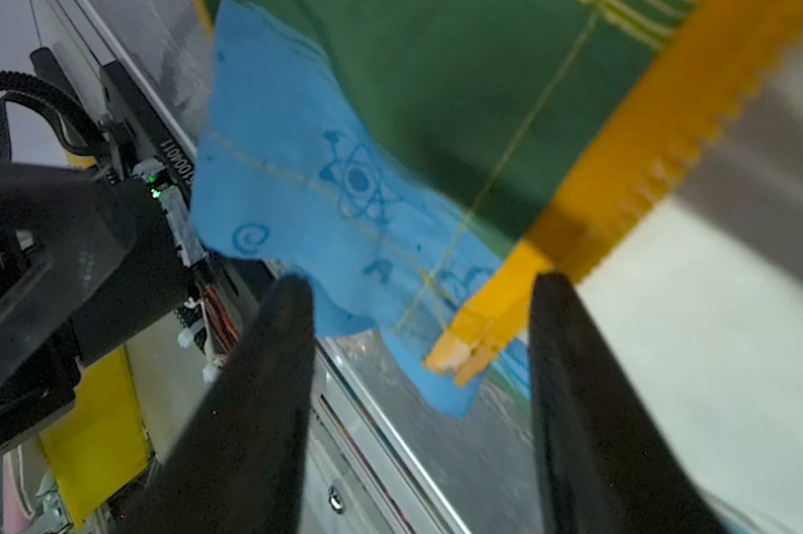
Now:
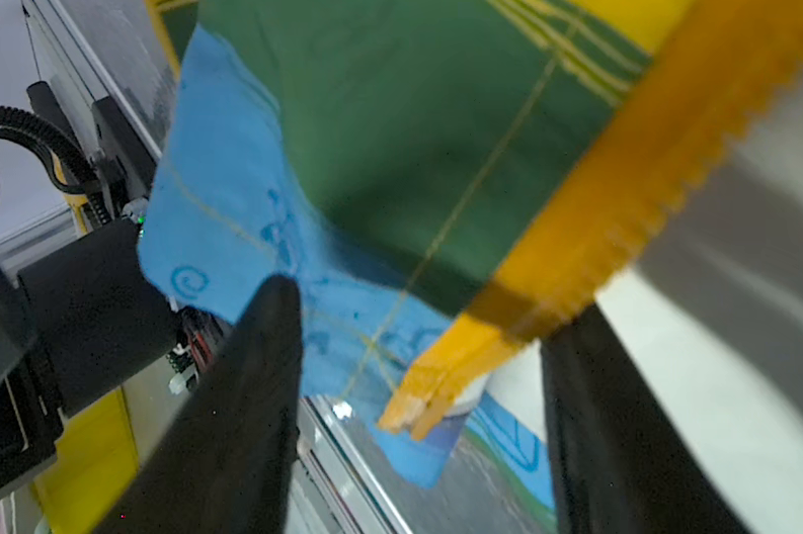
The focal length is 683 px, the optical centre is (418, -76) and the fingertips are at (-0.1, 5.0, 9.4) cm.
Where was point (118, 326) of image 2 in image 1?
[130, 282]
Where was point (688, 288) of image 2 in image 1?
[717, 212]
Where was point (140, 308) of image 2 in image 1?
[152, 264]
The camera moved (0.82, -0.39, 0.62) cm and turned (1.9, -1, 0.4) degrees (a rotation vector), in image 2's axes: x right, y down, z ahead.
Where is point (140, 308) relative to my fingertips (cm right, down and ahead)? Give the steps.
Same point in image 1: (152, 264)
Lens distortion: small
With the camera's turn undone = (152, 264) rotated by (-1.9, 1, -0.4) degrees = (164, 292)
Disparity in x = 164 - 140 = 24 px
Pixels from centre = 164 - 418 = -254 px
Depth = (focal length × move right - pixels from centre × move ahead) / disparity = (683 × 0.82 - (-254) × 0.62) / 24 = (560.06 - (-157.48)) / 24 = 717.54 / 24 = 29.9 cm
Right of the camera ≈ -12.2 cm
Down from the camera ≈ 15.8 cm
From the fingertips = (right, down, depth) - fingertips = (-12.2, 15.8, 29.9) - (-0.1, 5.0, 9.4) = (-12.1, 10.8, 20.5) cm
Would closing now pinch that exact spot? no
